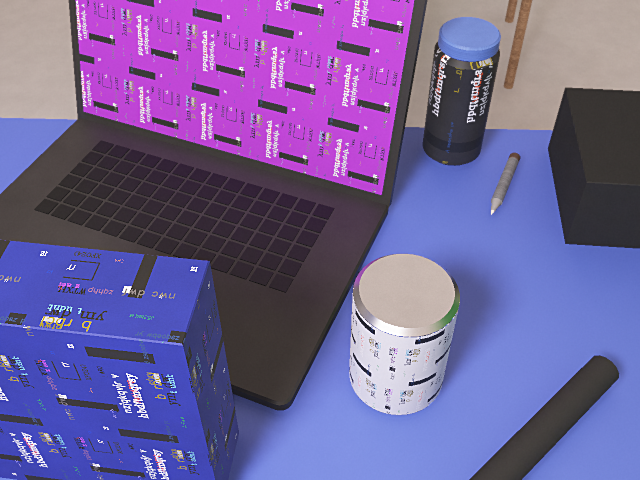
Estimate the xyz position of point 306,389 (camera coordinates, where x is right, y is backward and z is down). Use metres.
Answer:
(-0.011, -0.584, 0.118)

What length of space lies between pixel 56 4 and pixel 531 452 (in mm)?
2511

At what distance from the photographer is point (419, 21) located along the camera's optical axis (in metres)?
0.615

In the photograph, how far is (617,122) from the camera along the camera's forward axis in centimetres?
68.6

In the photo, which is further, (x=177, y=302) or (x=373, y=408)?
(x=373, y=408)

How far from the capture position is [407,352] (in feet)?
1.647

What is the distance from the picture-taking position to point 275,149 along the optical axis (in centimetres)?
72.6

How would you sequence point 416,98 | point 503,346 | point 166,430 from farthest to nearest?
point 416,98
point 503,346
point 166,430

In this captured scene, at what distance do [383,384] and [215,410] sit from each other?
0.132m

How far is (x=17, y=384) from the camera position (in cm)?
42.9

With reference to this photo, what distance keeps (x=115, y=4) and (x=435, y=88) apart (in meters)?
0.319

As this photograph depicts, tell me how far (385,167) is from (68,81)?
1.829 metres

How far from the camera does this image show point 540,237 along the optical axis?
695 mm

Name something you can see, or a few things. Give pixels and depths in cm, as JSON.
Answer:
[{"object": "can", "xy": [401, 332], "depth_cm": 48.9}, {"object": "laptop", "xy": [233, 157], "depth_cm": 75.0}]

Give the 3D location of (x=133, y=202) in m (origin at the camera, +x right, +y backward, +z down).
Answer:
(-0.179, -0.710, -0.036)

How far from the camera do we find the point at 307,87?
68.1 centimetres

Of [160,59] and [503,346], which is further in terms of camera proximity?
[160,59]

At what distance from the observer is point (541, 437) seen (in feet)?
1.732
